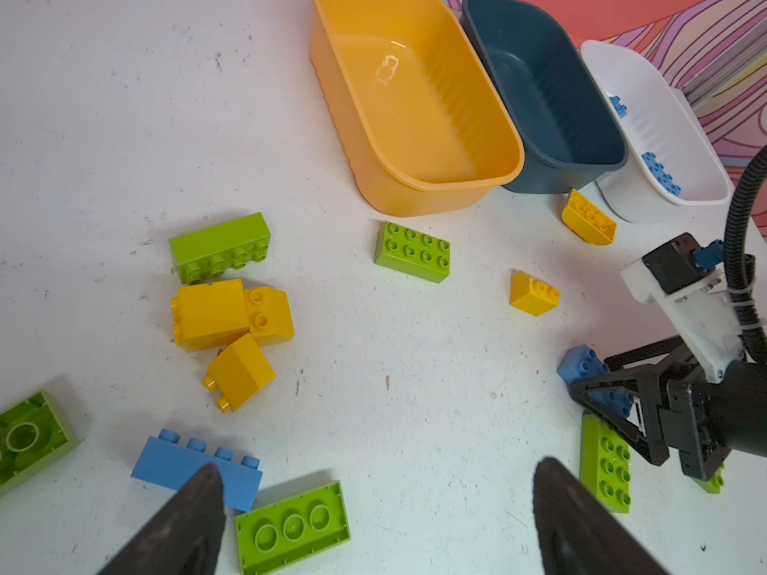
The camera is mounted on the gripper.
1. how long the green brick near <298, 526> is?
2.5 inches
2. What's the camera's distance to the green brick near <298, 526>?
9.3 inches
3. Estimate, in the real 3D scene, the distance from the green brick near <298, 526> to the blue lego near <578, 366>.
10.2 inches
